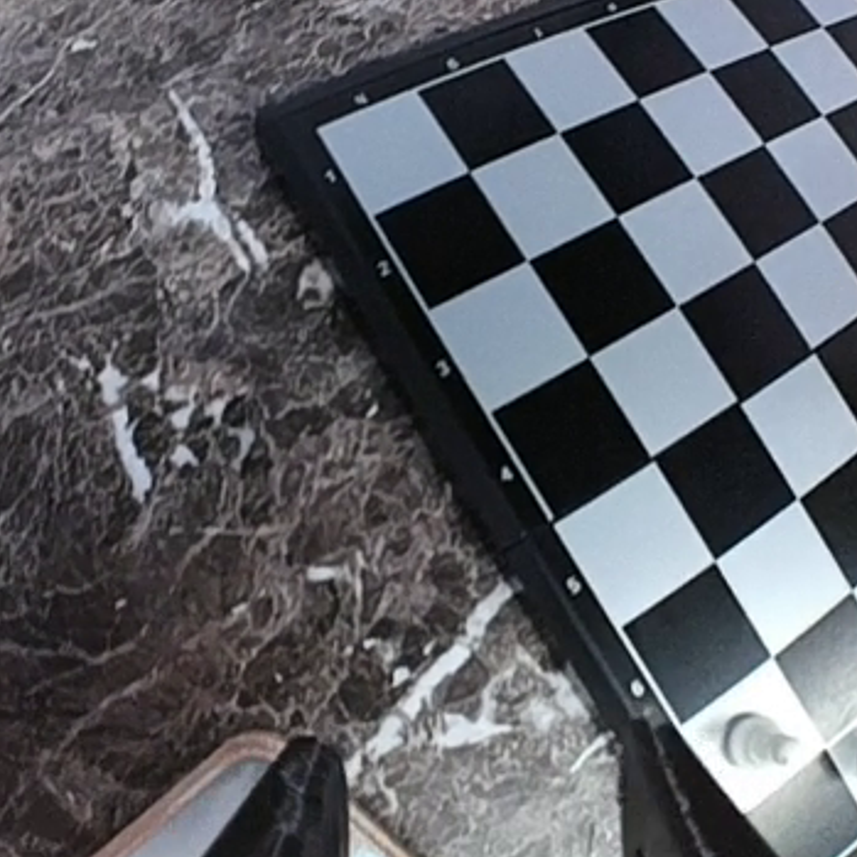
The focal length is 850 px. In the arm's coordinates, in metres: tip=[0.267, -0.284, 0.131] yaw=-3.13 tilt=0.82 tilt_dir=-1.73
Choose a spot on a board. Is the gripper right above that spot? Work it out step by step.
Board: pixel (750, 320)
Where the gripper would land: (398, 704)
Offset right in the image ≈ 0.099 m
Offset up in the image ≈ 0.104 m
Image right, in the arm's axes = (cos(yaw), sin(yaw)) = (cos(-3.13), sin(-3.13)) = (-1.000, -0.012)
Image up, in the arm's axes = (-sin(yaw), cos(yaw)) = (0.012, -1.000)
Move = offset right · image right + offset up · image up = 0.099 · (-1.000, -0.012) + 0.104 · (0.012, -1.000) = (-0.098, -0.105) m
Target = tip + move = (0.267, -0.284) + (-0.098, -0.105) = (0.169, -0.389) m
Distance to move = √((-0.098)² + (-0.105)²) = 0.144 m
Lined up (within 0.02 m)? 0.144 ≥ 0.02, so no
